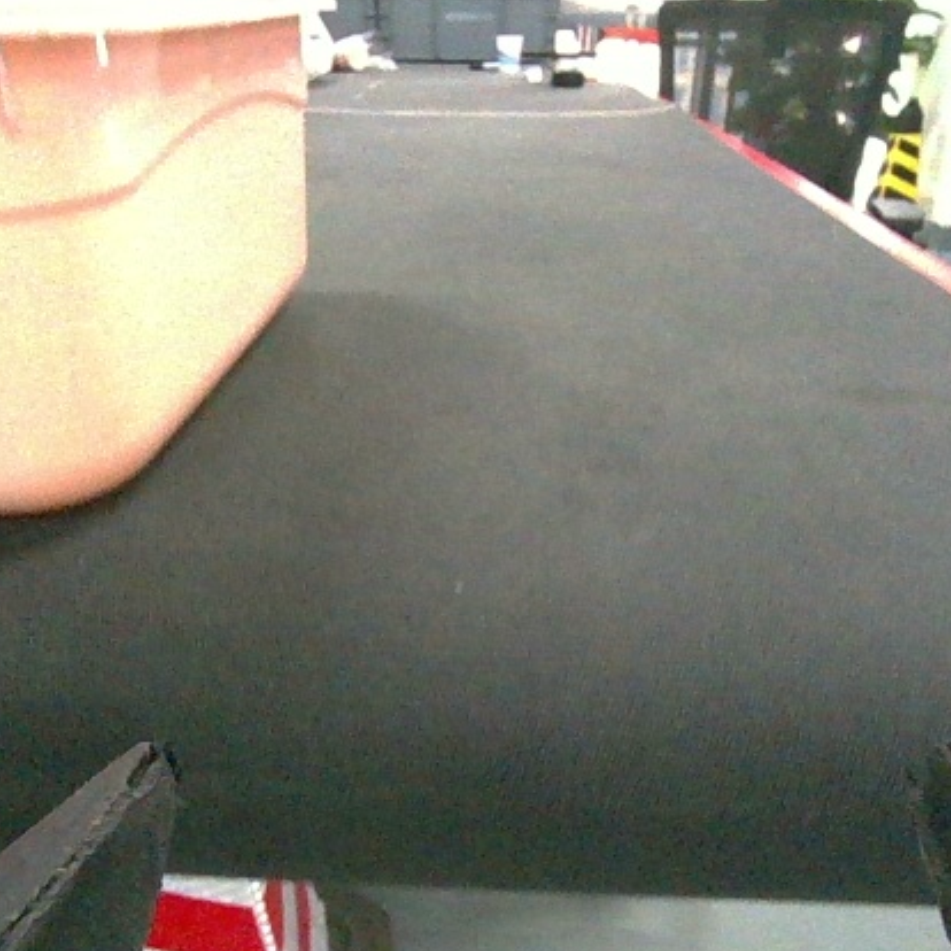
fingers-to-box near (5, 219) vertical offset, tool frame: up by 0.03 meters
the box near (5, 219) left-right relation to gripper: left
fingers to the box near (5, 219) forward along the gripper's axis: 0.17 meters
